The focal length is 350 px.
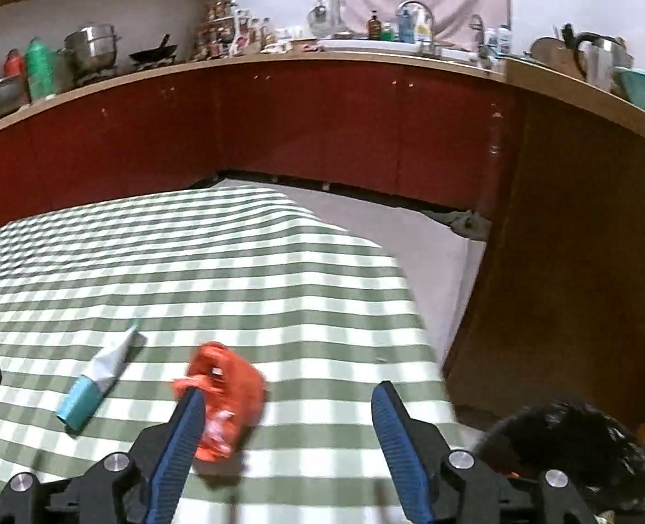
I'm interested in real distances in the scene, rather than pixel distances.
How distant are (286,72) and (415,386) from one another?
1.727 meters

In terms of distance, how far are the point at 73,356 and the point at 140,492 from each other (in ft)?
0.618

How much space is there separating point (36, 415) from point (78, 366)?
0.047m

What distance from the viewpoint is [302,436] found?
0.490ft

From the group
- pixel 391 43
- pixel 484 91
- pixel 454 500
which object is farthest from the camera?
pixel 391 43

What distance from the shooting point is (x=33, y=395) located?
0.157 m

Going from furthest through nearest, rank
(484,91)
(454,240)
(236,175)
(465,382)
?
(236,175) → (454,240) → (484,91) → (465,382)

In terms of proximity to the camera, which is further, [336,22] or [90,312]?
[336,22]

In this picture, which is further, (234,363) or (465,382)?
(465,382)

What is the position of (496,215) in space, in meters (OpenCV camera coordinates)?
(0.281, -0.082, 0.510)

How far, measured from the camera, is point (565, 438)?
220 millimetres

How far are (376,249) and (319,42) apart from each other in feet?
6.687

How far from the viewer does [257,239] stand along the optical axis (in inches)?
12.55

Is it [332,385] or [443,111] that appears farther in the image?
[443,111]

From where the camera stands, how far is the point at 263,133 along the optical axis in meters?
1.803

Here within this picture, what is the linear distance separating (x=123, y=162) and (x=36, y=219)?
3.416 feet

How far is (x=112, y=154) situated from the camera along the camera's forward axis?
4.128ft

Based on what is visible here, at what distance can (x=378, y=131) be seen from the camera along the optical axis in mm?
1562

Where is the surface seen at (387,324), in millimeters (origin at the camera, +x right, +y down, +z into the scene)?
(43, 40, 222)

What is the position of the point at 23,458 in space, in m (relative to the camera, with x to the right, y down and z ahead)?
(-0.173, 0.108, 0.120)

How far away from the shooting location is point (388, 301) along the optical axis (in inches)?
9.53

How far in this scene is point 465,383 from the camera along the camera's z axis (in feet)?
2.280

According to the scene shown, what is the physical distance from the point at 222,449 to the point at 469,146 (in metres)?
1.615
